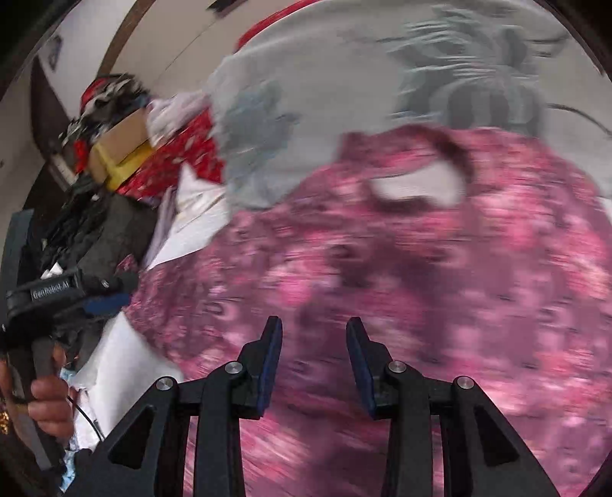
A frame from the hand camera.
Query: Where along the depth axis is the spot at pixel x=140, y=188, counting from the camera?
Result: ~63.7 cm
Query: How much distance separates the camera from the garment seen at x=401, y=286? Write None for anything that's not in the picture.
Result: ~14.9 cm
